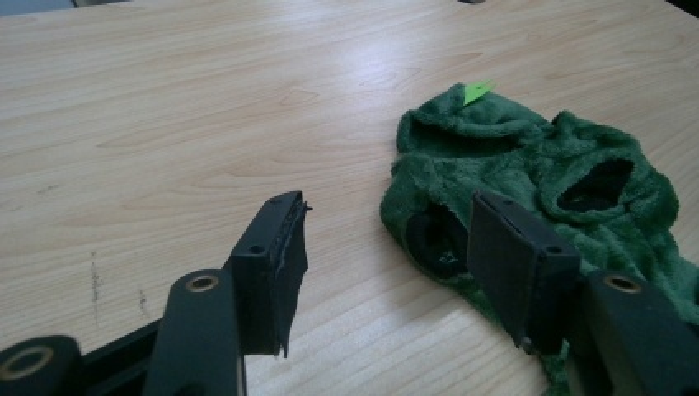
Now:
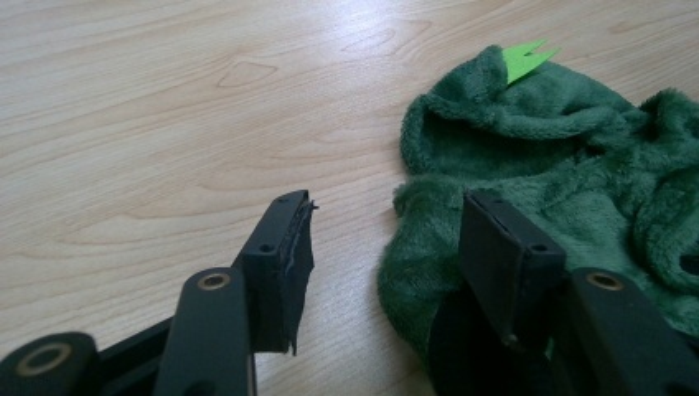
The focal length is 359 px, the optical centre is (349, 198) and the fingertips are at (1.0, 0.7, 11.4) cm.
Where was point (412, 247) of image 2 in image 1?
[401, 191]
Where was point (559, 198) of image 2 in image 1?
[493, 171]
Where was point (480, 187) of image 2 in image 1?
[443, 161]
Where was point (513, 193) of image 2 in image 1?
[463, 166]
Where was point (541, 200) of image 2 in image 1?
[482, 172]
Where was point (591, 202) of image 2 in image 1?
[513, 174]
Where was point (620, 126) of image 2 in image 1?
[537, 132]
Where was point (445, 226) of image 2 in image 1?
[421, 182]
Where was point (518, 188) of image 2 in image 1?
[467, 164]
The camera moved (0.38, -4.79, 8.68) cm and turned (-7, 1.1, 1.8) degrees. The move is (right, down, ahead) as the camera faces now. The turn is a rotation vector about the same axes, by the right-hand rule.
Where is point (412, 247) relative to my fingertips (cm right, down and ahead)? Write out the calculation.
In image 1: (401, 191)
Lens distortion: small
Corrected for the turn = (401, 191) rotated by (7, -1.1, -1.8) degrees = (394, 145)
Disparity in y = 145 − 247 = -102 px
Pixels from centre = 145 − 198 = -53 px
Depth = (focal length × move down − pixels from centre × move ahead) ÷ disparity = (359 × (-4.79) − (-53) × 8.68) ÷ (-102) = (-1719.61 − (-460.04)) ÷ (-102) = -1259.57 ÷ (-102) = 12.3 cm
Right of the camera = (x − centre x) × depth ÷ focal length = (412 − 349) × 12.3 ÷ 359 = 2.2 cm
Down from the camera = (y − centre y) × depth ÷ focal length = (247 − 198) × 12.3 ÷ 359 = 1.7 cm
From the fingertips = (right, down, depth) − fingertips = (2.2, 1.7, 12.3) − (1.0, 0.7, 11.4) = (1.2, 1.0, 0.9) cm
Is that point where the fingertips would close? maybe
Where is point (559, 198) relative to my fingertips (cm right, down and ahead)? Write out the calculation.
In image 1: (493, 171)
Lens distortion: small
Corrected for the turn = (493, 171) rotated by (7, -1.1, -1.8) degrees = (486, 122)
Disparity in y = 122 − 198 = -76 px
Pixels from centre = 122 − 198 = -76 px
Depth = (focal length × move down − pixels from centre × move ahead) ÷ disparity = (359 × (-4.79) − (-76) × 8.68) ÷ (-76) = (-1719.61 − (-659.68)) ÷ (-76) = -1059.93 ÷ (-76) = 13.9 cm
Right of the camera = (x − centre x) × depth ÷ focal length = (559 − 349) × 13.9 ÷ 359 = 8.1 cm
Down from the camera = (y − centre y) × depth ÷ focal length = (198 − 198) × 13.9 ÷ 359 = 0.0 cm
From the fingertips = (right, down, depth) − fingertips = (8.1, 0.0, 13.9) − (1.0, 0.7, 11.4) = (7.1, -0.7, 2.5) cm
Is that point where the fingertips would close? no
